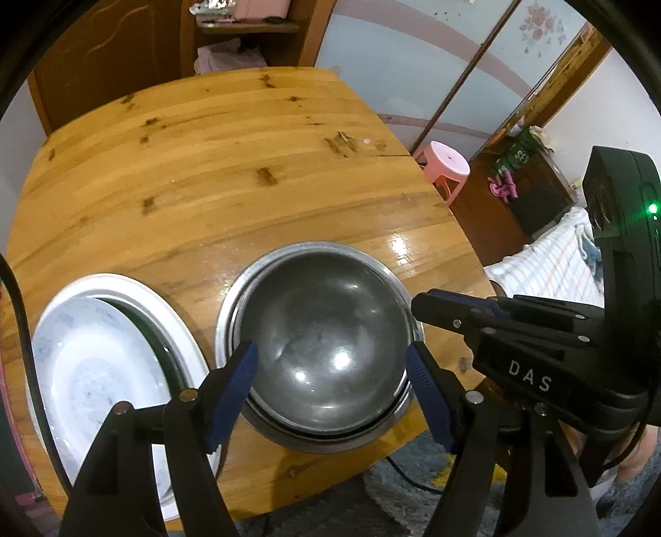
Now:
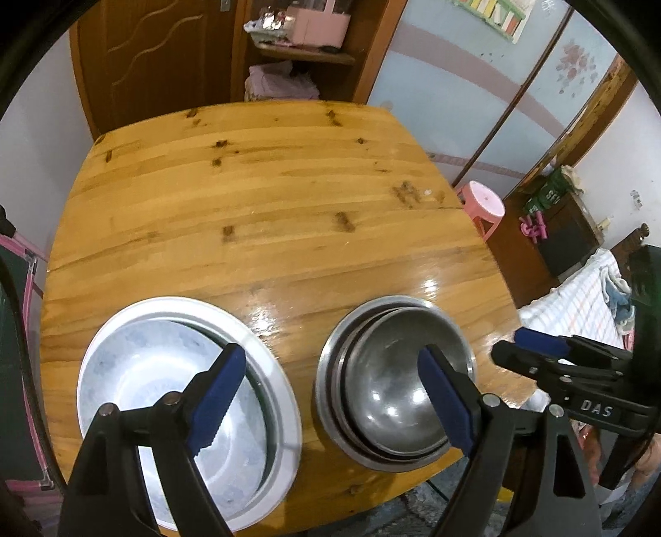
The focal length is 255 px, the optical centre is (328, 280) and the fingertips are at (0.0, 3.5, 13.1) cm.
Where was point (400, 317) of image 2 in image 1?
[302, 260]
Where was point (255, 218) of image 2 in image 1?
[175, 186]
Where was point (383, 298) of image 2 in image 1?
[299, 245]
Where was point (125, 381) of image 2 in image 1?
[60, 364]
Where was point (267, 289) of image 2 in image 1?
[184, 253]
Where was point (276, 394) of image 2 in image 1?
[186, 363]
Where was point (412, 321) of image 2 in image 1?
[320, 265]
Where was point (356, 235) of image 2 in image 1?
[280, 188]
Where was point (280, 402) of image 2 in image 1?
[191, 371]
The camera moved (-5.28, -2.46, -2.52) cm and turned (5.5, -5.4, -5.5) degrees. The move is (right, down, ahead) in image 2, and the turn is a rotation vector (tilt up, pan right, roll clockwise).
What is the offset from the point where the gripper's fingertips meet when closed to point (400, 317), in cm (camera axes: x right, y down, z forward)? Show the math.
Match in image 1: (302, 260)
Lens distortion: small
Without the rotation = (302, 260) rotated by (-5.5, 5.4, 5.5) degrees = (327, 283)
Disparity in x = 327 - 400 = -73 px
Pixels from centre = 327 - 328 = -1 px
Depth = (focal length · move right - pixels from centre · move ahead) / disparity = (255 · (-5.28) - (-1) · (-2.52)) / (-73) = (-1346.4 - 2.52) / (-73) = -1348.92 / (-73) = 18.5 cm
Right of the camera ≈ 5.4 cm
Down from the camera ≈ 2.7 cm
From the fingertips = (right, down, depth) - fingertips = (5.4, 2.7, 18.5) - (0.0, 3.5, 13.1) = (5.4, -0.8, 5.4) cm
Between the fingers? no
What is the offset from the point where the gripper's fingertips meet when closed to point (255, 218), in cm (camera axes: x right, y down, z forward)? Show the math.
Match in image 1: (175, 186)
Lens distortion: too large to triangulate
Estimated depth ≈ 28.3 cm
Right of the camera ≈ -8.6 cm
Down from the camera ≈ -7.2 cm
From the fingertips = (right, down, depth) - fingertips = (-8.6, -7.2, 28.3) - (0.0, 3.5, 13.1) = (-8.6, -10.7, 15.2) cm
Between the fingers? no
